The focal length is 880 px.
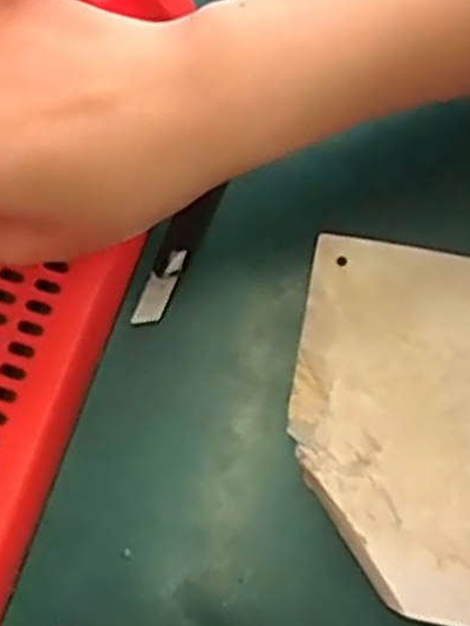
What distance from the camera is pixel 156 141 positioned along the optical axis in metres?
0.24

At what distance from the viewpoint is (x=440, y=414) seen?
287 mm

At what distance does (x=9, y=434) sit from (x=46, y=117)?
10.8 cm

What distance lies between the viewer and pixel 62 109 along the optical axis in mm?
237

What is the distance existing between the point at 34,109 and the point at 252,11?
0.07 metres

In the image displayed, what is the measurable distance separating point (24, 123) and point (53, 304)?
8.0cm

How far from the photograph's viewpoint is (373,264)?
0.30 m

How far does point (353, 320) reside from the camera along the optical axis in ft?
0.96

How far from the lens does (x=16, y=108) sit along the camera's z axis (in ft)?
0.78

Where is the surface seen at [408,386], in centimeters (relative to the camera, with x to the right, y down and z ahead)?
(5.5, 2.2, 28.9)

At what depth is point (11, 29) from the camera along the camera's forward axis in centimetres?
24.8

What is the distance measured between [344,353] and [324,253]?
1.35 inches

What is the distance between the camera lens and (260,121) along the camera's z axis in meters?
0.24

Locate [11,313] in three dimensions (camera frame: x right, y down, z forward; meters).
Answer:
(-0.076, -0.001, 0.305)

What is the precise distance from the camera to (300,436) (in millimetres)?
287

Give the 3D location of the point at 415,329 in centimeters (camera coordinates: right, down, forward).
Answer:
(5.9, 0.5, 29.1)
